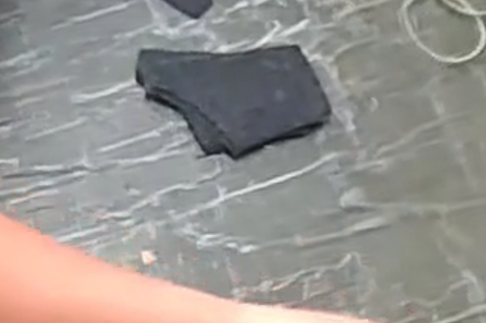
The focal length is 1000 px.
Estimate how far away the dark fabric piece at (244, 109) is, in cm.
57.6
